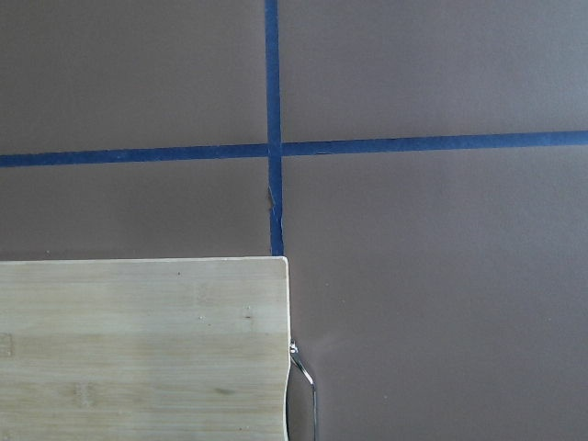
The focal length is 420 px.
Prompt: Need depth of point x=214, y=130 from the camera. Roughly is fine.
Response: 0.33 meters.

Prompt: Estimate the true distance between point x=492, y=114 and point x=546, y=134. Roughly is fine.
Response: 0.04 meters.

Prompt: Estimate the real-world distance between point x=214, y=130 and point x=179, y=121. Roughly is fine.
Response: 0.03 meters.

Prompt: How far is point x=201, y=132 from me, looking through this camera? Roughly is fine.
Response: 0.33 meters.

Prompt: Find the depth of point x=552, y=196. Roughly is fine.
Response: 0.31 meters.

Prompt: What's the camera depth reading for point x=546, y=134? Roughly is fine.
Response: 0.31 meters.

Prompt: What distance is point x=277, y=160 from the camera at? Roughly is fine.
Response: 0.32 meters.

